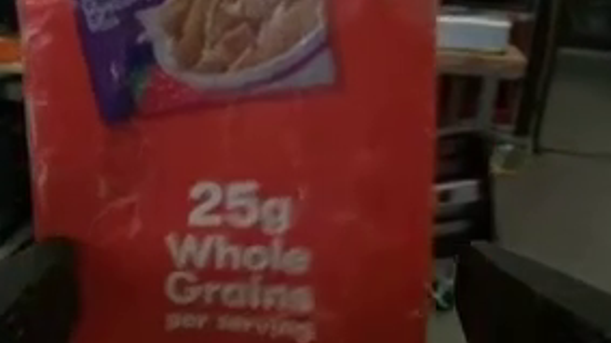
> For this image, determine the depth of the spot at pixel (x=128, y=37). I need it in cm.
Approximately 10.0 cm.
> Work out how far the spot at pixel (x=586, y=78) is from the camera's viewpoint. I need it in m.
Approximately 6.117 m.
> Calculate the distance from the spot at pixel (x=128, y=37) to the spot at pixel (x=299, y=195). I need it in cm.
Approximately 3.4 cm.
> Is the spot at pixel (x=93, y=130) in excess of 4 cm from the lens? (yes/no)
Yes.
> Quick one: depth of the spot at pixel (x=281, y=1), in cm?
Approximately 9.6 cm.
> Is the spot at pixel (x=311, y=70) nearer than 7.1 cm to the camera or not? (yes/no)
No.
